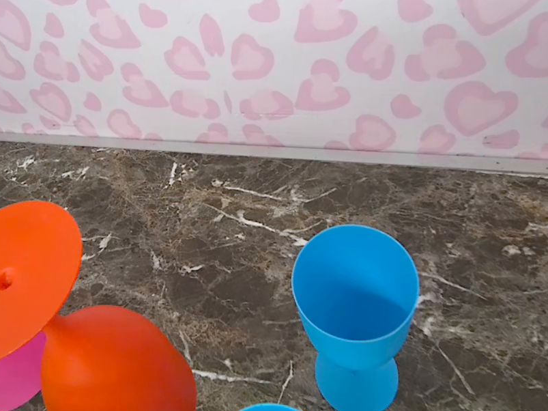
Is pixel [203, 90] more than 1000 mm from where the picture was taken?
Answer: nope
Is pixel [460, 317] more than 200 mm from where the picture was taken?
Answer: yep
Is pixel [470, 390] more than 700 mm from where the picture was taken?
Answer: nope
Is pixel [171, 374] more than 200 mm from where the picture was taken?
Answer: yep
Is pixel [383, 127] more than 300 mm from where the picture was taken?
Answer: yep
Is pixel [290, 44] more than 200 mm from where the picture was taken?
Answer: yep
What's the depth to pixel [202, 242]? Tell me briefly.
Answer: Estimated at 562 mm.
